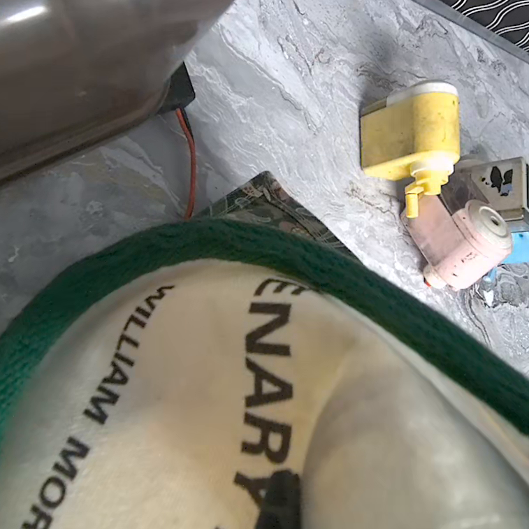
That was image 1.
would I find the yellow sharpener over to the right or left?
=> right
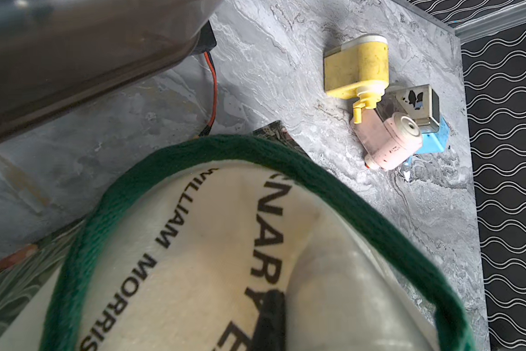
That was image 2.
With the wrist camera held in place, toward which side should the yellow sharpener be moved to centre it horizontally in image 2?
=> left
